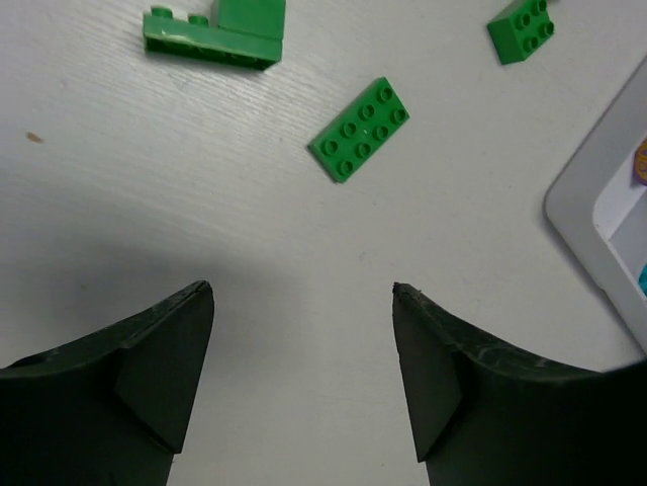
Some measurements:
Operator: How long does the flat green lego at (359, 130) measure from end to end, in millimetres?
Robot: 65
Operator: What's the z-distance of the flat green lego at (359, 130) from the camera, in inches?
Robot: 9.6
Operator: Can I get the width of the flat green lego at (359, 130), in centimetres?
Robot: 3.3
